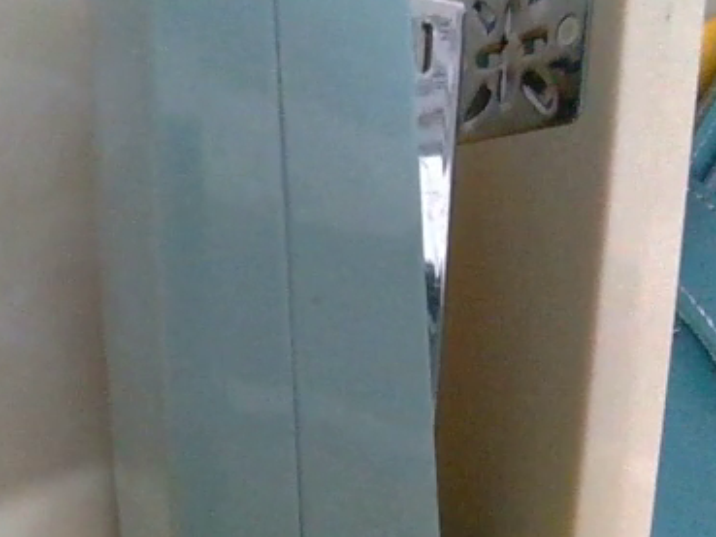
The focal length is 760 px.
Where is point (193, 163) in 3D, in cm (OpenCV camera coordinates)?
(-1.5, -0.9, 6.8)

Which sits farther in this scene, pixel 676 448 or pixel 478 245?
pixel 676 448

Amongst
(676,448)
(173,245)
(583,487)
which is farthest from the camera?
(676,448)

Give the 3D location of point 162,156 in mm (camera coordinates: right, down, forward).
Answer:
(-17, -10, 67)

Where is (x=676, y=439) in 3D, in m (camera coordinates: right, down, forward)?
(0.058, 0.032, 0.143)

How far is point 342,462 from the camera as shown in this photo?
7.3 cm

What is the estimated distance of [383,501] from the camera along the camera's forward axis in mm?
74

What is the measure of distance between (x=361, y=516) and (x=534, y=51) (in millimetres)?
67

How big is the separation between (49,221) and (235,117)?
4.7cm

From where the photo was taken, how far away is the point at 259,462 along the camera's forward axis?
2.74 inches

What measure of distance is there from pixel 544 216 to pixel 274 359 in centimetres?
4.7

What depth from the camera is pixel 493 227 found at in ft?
0.359

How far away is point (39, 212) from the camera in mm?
103

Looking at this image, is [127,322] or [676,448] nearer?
[127,322]

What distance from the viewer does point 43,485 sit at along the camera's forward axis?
10.3 cm

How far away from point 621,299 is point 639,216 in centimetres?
1.0

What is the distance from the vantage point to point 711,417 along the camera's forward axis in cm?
14.8

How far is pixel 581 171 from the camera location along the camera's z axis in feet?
0.319

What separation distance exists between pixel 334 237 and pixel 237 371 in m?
0.015

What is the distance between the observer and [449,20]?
101 millimetres

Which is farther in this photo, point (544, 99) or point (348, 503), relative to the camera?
point (544, 99)

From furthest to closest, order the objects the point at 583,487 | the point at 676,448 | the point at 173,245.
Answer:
the point at 676,448, the point at 583,487, the point at 173,245

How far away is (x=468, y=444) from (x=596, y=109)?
4.8cm
